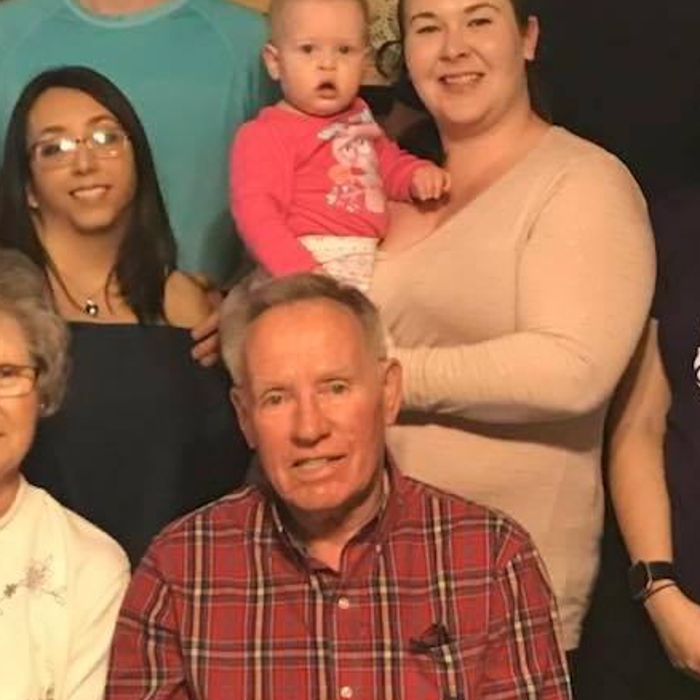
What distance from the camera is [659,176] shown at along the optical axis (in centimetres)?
272

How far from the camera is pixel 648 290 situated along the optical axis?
2590 mm

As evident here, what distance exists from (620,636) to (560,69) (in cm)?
75

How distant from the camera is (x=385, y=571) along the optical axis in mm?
2367

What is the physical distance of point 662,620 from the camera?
104 inches

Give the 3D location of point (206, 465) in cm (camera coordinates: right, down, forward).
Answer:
(-18, 15, 263)

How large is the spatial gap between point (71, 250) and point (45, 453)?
0.85 feet

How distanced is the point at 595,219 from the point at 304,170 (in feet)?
1.21

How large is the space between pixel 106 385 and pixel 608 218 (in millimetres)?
664

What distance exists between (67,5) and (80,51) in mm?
75

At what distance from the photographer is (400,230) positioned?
2620mm

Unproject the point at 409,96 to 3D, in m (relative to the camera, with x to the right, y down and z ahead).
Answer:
(0.08, -0.33, 2.67)

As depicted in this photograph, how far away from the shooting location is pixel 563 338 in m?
2.51

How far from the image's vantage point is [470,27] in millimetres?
2565

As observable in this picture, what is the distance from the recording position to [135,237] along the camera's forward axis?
2624 millimetres

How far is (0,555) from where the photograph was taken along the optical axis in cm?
243

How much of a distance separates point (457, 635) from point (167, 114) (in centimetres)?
77

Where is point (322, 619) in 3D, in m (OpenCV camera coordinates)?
(-0.03, 0.31, 2.37)
